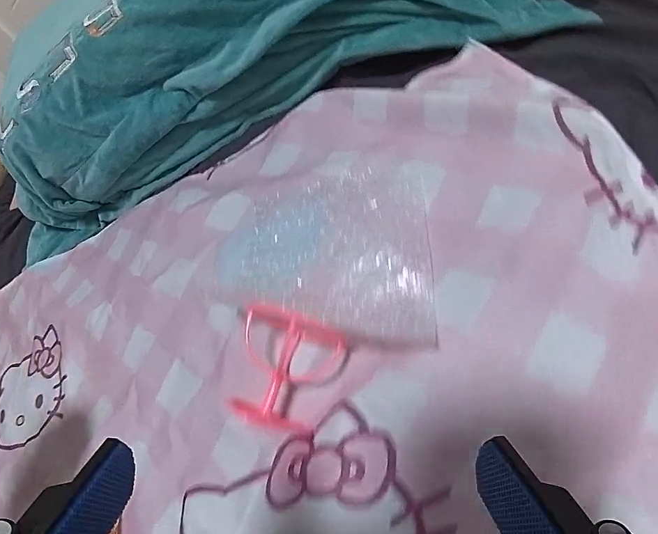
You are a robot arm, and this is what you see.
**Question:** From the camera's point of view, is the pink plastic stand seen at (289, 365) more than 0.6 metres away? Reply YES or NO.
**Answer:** NO

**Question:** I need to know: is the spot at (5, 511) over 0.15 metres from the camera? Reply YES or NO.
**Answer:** YES

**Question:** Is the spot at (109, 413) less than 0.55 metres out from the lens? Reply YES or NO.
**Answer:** YES

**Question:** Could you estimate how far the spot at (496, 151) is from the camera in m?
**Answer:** I'd say 0.265 metres.

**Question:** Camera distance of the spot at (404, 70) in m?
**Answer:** 0.377 metres or so.

